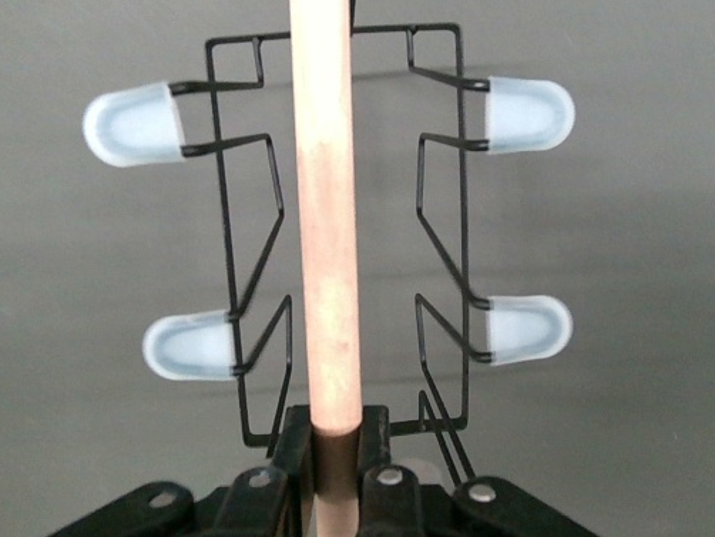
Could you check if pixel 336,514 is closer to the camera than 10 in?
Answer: Yes.
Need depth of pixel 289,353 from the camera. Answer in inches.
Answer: ~18.0 in.
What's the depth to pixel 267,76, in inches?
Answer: ~15.4 in.
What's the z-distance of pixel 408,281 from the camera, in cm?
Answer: ~43.8 cm.
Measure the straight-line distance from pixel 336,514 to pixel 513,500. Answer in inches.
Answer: ~2.2 in.
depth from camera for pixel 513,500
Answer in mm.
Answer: ~109 mm.
